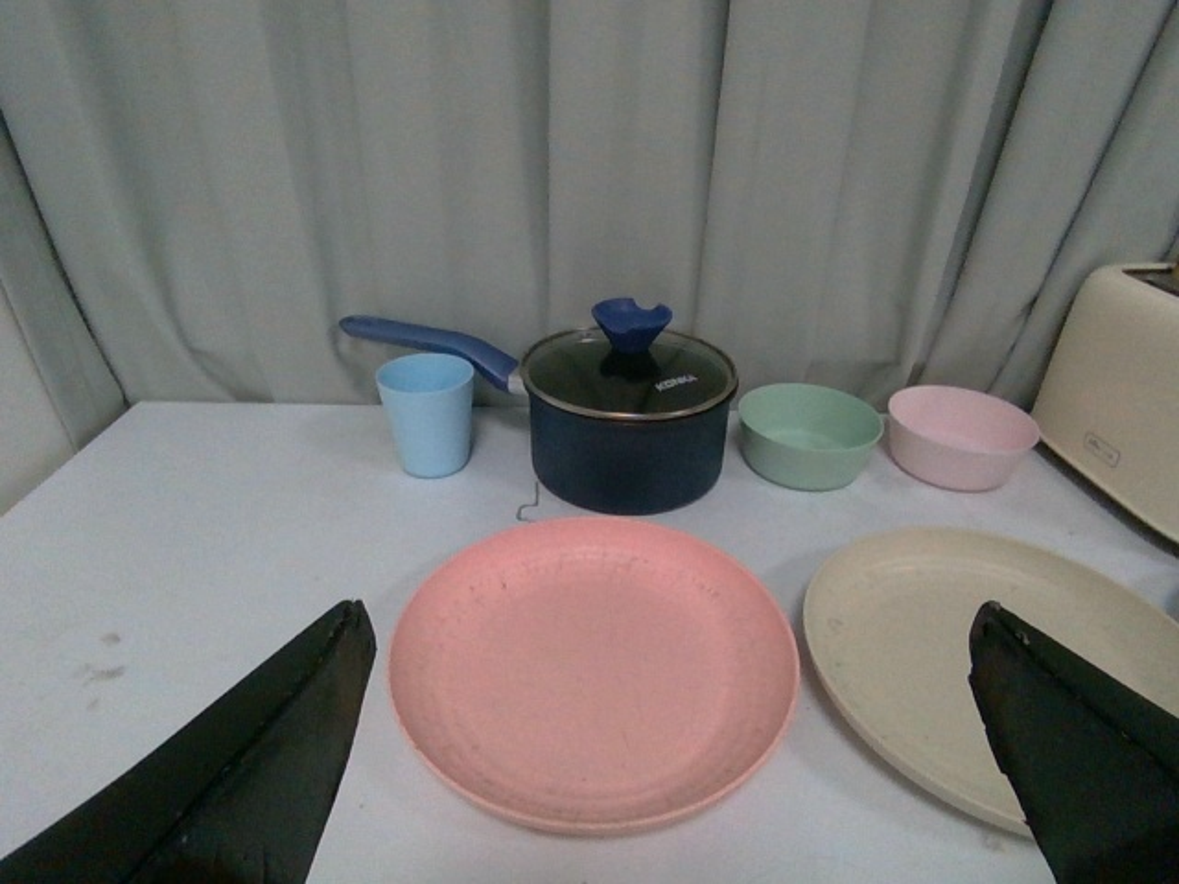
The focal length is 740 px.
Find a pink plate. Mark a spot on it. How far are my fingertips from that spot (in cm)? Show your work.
Where the fingertips would meet: at (653, 607), depth ~ 10.2 cm
Pink plate: at (595, 673), depth ~ 43.2 cm
Ahead = object depth - fingertip depth = 43.2 - 10.2 = 33.0 cm
Right of the fingertips ~ -0.5 cm
Down from the fingertips ~ 10.8 cm
Straight-line distance = sqrt(ahead**2 + right**2 + down**2) = sqrt(33.0**2 + (-0.5)**2 + 10.8**2) = 34.7 cm
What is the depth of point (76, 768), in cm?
37.2
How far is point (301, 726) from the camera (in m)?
0.081
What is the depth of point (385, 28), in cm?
50.6
